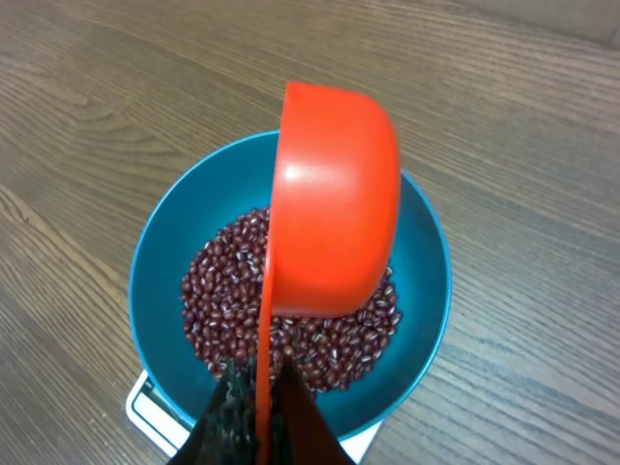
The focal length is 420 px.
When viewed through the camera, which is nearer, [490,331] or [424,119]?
[490,331]

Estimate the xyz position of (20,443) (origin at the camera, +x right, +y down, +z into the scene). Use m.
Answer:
(-0.222, 0.162, 0.301)

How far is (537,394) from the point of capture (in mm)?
269

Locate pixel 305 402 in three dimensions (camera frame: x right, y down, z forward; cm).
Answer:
(-0.1, 2.9, 7.3)

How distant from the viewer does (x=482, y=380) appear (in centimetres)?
27.6

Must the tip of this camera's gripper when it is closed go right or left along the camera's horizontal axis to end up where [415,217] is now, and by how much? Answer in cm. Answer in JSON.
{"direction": "right", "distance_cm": 6.4}

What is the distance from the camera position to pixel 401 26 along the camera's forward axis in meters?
0.389

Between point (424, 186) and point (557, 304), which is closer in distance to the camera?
point (557, 304)

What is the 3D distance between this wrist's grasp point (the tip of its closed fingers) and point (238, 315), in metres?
0.163

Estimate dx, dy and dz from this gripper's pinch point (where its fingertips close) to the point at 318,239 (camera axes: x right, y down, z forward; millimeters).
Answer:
(10, -33, 1)

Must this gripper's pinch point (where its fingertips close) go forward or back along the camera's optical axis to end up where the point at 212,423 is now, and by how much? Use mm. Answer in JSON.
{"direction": "back", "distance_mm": 31}

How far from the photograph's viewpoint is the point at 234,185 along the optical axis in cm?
26.6

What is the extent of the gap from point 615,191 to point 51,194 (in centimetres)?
46.6

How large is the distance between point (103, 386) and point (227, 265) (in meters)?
0.149

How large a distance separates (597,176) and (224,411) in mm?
334

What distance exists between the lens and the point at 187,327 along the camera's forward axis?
24.5 centimetres

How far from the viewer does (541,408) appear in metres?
0.266

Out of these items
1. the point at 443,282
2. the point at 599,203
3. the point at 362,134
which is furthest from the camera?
the point at 599,203

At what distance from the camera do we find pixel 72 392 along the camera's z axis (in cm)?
31.0

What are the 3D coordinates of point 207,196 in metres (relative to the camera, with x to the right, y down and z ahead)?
(-0.065, -0.023, 0.261)

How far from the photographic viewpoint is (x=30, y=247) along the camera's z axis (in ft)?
1.193

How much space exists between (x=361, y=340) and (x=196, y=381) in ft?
0.311

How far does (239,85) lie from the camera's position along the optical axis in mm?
394

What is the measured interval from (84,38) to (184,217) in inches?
13.56

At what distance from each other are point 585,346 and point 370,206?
0.817ft

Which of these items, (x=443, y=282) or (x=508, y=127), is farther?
(x=508, y=127)

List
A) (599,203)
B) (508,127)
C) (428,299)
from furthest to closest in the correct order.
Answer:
(508,127) > (599,203) > (428,299)
